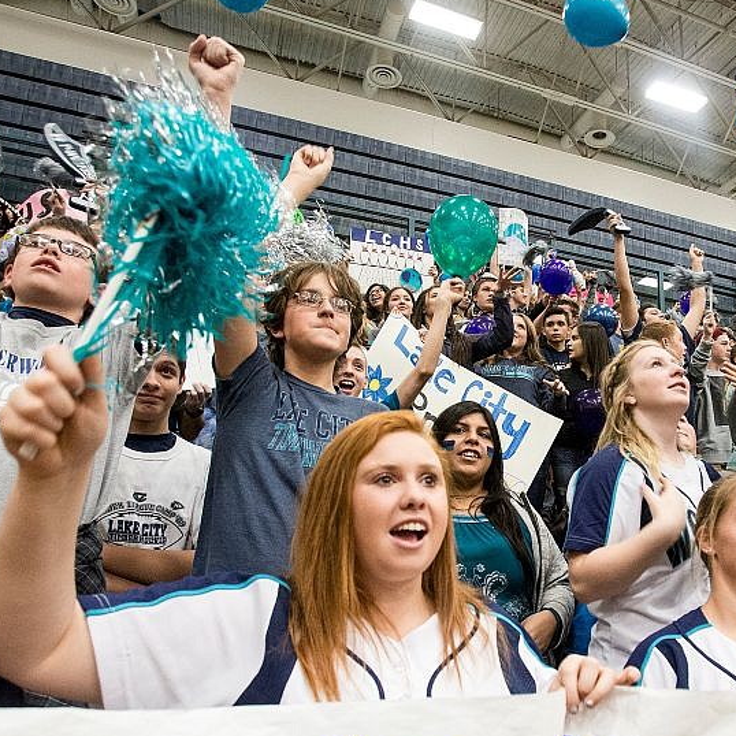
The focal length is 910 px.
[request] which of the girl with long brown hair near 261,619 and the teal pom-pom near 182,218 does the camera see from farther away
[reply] The girl with long brown hair, I'd say.
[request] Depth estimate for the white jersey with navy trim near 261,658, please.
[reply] Approximately 1.141 m.
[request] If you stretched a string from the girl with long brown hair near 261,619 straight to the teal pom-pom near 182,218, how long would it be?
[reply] It comes to 0.508 m.
